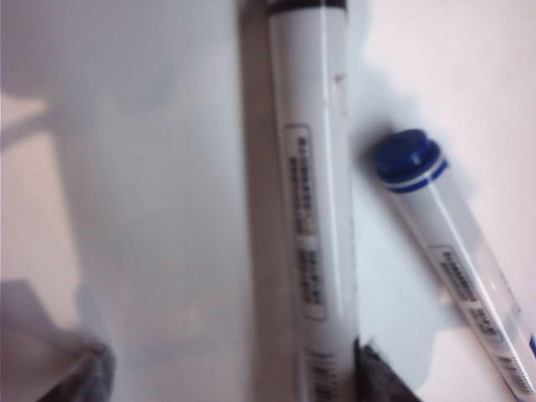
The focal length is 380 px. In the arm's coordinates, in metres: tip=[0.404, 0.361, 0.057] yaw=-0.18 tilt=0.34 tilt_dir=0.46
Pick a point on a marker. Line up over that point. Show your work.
Marker: pixel (307, 28)
Going straight down, the gripper lands at: (231, 325)
Gap right in the image ≈ 0.013 m
Gap up in the image ≈ 0.073 m
Image right, in the arm's axes = (cos(yaw), sin(yaw)) = (cos(-0.18), sin(-0.18)) = (0.984, -0.179)
Image up, in the arm's axes = (-sin(yaw), cos(yaw)) = (0.179, 0.984)
Move = gap right × image right + gap up × image up = 0.013 × (0.984, -0.179) + 0.073 × (0.179, 0.984) = (0.026, 0.070) m
New position = tip + move = (0.404, 0.361) + (0.026, 0.070) = (0.430, 0.431) m
Distance to move = √(0.026² + 0.070²) = 0.075 m
Lined up already (within 0.02 m)? 0.075 ≥ 0.02, so no
